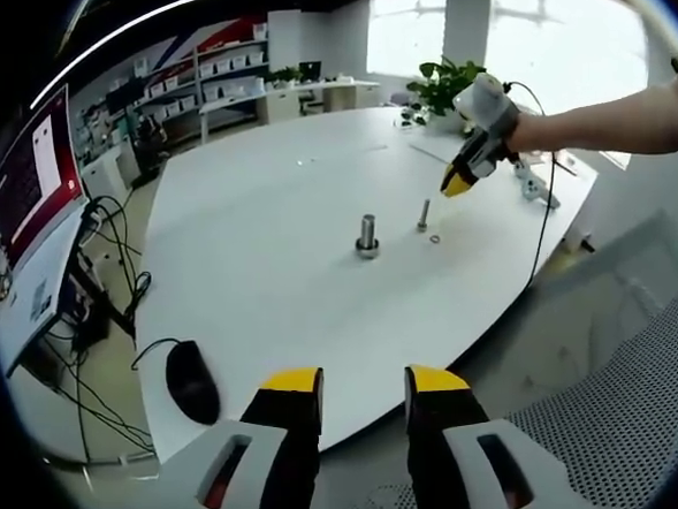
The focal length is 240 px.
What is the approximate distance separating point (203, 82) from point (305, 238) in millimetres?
5397

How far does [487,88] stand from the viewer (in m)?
0.203

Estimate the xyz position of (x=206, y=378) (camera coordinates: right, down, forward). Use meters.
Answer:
(-0.160, 0.143, 0.231)

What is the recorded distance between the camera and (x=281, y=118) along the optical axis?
269.3cm

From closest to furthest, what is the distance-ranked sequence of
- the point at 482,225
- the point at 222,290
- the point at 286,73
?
the point at 222,290
the point at 482,225
the point at 286,73

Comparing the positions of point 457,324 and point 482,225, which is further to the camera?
point 482,225

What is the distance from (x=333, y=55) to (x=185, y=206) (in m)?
5.149

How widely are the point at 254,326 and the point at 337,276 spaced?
136mm

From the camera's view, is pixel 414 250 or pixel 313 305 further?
pixel 414 250

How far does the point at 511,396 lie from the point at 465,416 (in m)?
0.252

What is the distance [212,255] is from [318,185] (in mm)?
278

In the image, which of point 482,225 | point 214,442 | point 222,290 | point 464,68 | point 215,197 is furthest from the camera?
point 464,68

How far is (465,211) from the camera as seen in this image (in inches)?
18.18

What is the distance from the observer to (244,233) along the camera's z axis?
1.419ft

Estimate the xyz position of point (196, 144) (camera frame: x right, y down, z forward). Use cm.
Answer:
(-266.4, -201.6, 361.4)

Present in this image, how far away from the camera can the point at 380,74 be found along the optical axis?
3.276 metres

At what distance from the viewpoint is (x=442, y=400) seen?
0.070m

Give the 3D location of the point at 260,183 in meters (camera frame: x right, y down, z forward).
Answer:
(-0.197, -0.176, 0.572)

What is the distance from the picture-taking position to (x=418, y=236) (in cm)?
40.5

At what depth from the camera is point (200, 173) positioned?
67.2cm

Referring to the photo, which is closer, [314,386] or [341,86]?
[314,386]

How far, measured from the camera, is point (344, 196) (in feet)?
1.659

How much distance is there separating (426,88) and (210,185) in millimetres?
885
